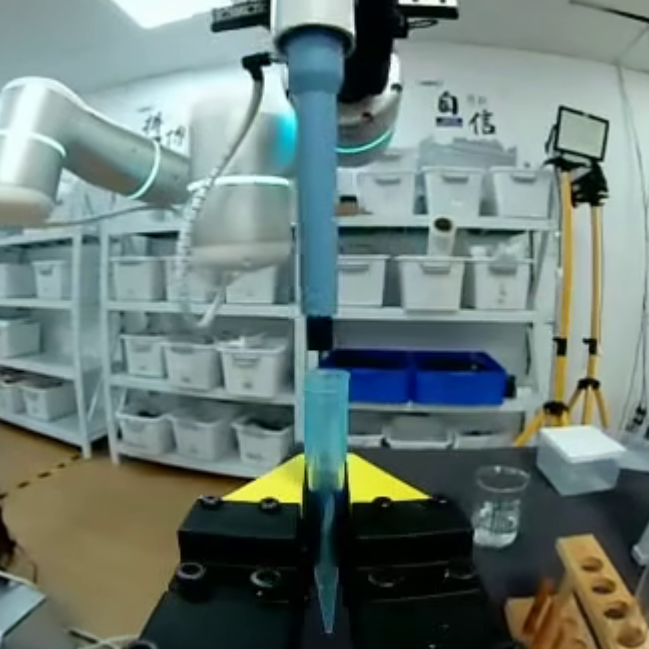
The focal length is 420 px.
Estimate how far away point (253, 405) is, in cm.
227.8
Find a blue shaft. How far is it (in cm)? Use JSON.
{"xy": [313, 49], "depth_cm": 10.1}
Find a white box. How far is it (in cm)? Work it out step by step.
Location: (429, 279)
Endpoints: (401, 283), (461, 283)
Size in the image = 461 - 401 = 60 px
True size ≈ 26.1 cm
Distance from the camera = focal length * true size / size in the image = 420 * 26.1 / 60 = 182.7 cm
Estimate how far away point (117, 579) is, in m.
1.171
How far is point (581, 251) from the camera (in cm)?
216.3
